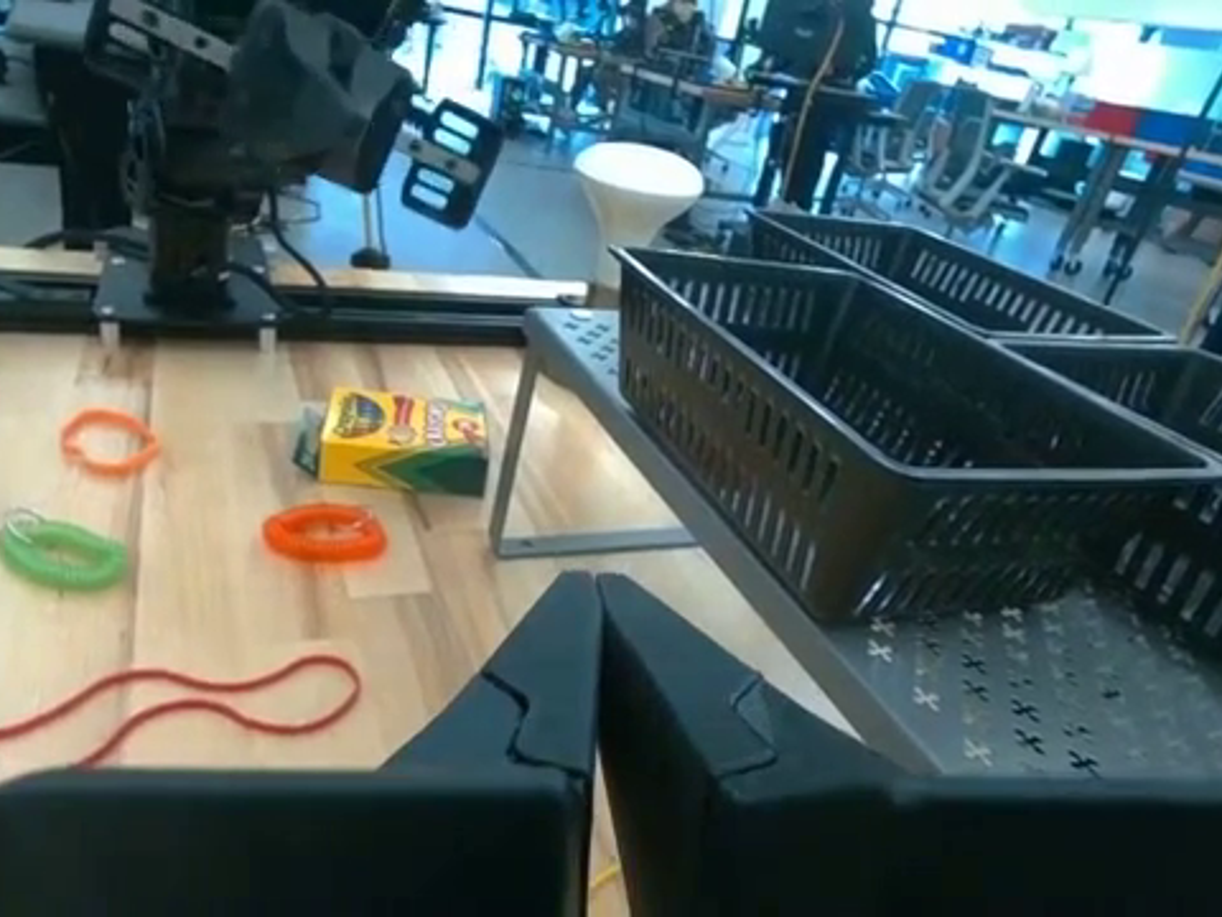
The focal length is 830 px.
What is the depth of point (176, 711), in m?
0.317
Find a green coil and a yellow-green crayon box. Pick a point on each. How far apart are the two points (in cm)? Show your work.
Green coil: at (67, 559), depth: about 38.0 cm
Yellow-green crayon box: at (400, 444), depth: about 47.5 cm
Gap across the image: about 15.1 cm
Depth gap = 47.5 - 38.0 = 9.5 cm
Straight-line distance = sqrt(gap across the image^2 + depth gap^2) = sqrt(15.1^2 + 9.5^2) = 17.8 cm
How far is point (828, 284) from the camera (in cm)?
31.9
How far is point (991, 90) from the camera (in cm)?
420.0
